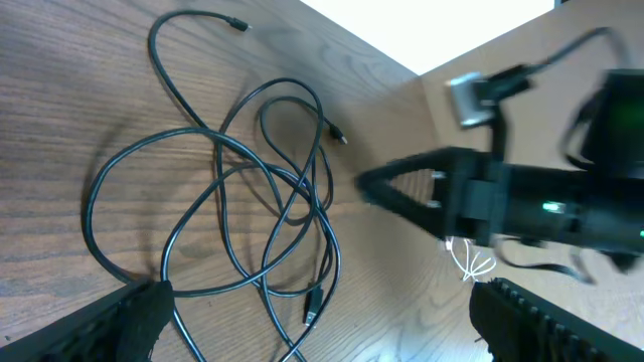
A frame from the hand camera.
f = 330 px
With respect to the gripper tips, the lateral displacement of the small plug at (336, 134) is 1.8 centimetres right.
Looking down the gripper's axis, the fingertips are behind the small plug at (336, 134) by 39.3 centimetres.
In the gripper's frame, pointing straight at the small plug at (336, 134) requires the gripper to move down.
